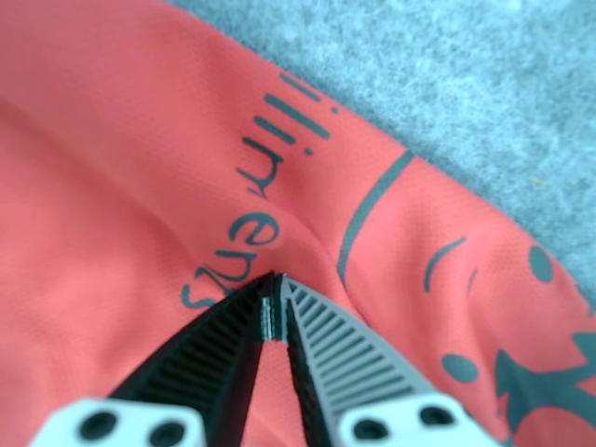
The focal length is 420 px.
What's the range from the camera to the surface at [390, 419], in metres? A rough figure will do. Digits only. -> 0.07
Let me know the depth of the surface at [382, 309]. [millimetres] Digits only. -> 130
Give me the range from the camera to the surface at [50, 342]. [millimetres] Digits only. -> 142
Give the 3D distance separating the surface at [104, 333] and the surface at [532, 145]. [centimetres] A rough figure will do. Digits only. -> 14
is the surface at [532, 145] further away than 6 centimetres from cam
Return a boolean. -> True
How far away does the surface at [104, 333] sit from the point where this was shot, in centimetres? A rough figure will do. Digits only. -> 14
